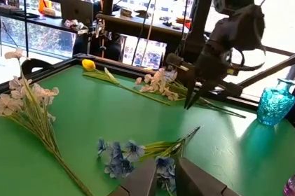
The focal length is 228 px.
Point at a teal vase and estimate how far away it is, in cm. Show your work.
Pixel: (276, 101)
Edges: (265, 124), (287, 80)
Size in pixels = sqrt((287 - 265)^2 + (124 - 80)^2) = 49 px
Actual size ≈ 13.7 cm
Distance from the camera = focal length * actual size / size in pixels = 228 * 13.7 / 49 = 63.7 cm
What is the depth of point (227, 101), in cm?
77.6
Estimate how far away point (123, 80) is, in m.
0.752
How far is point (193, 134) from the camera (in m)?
0.524
